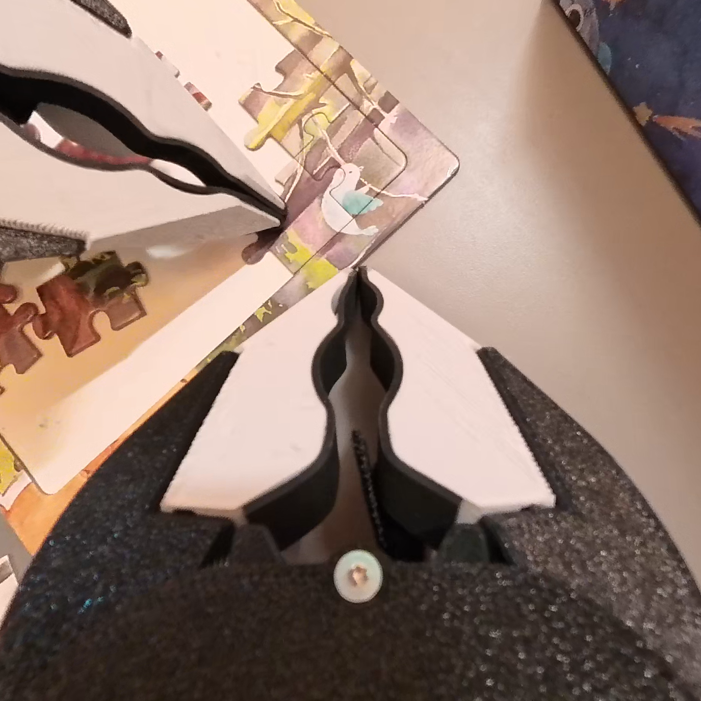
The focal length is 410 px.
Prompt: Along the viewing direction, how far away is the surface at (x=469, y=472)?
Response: Roughly 7.0 cm from the viewpoint.

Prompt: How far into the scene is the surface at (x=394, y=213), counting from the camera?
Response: Around 15.2 cm.

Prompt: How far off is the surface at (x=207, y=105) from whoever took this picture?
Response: I'd say 16.0 cm.

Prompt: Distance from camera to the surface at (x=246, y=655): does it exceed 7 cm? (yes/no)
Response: no

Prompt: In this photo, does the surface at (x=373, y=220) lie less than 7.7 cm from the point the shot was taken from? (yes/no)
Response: no

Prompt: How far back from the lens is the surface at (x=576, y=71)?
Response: Depth: 14.5 cm.

